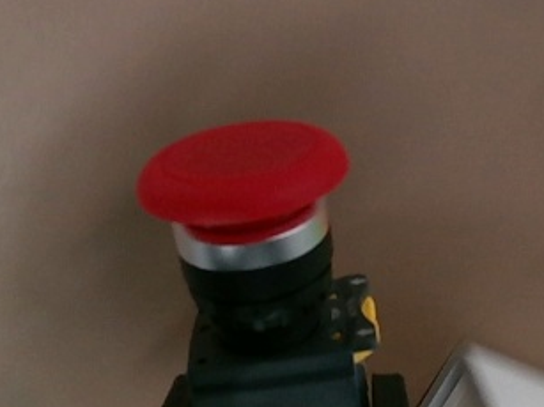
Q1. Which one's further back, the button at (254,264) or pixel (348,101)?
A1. Pixel (348,101).

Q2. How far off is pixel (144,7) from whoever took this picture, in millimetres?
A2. Roughly 360 millimetres.

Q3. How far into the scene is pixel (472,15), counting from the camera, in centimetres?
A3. Roughly 35.3 centimetres.

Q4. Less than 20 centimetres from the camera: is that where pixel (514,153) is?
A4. No.

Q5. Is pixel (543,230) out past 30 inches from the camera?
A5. No.

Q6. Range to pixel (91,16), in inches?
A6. Roughly 14.3 inches.

